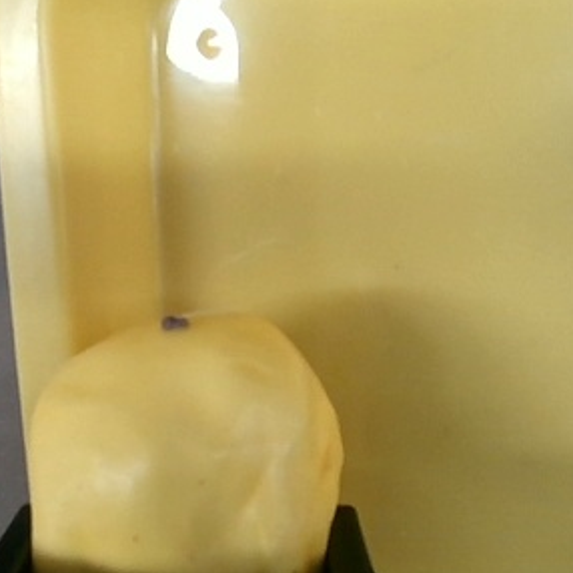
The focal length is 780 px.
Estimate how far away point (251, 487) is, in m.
0.129
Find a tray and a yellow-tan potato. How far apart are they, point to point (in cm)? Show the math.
Tray: pixel (491, 297), depth ≈ 17.6 cm
Yellow-tan potato: pixel (185, 489), depth ≈ 12.8 cm
Gap in the image plane ≈ 7.3 cm
Depth gap = 17.6 − 12.8 = 4.8 cm
Straight-line distance = √(gap in the image plane² + depth gap²) = √(7.3² + 4.8²) = 8.7 cm
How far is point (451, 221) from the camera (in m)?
0.175
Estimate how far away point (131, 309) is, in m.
0.196
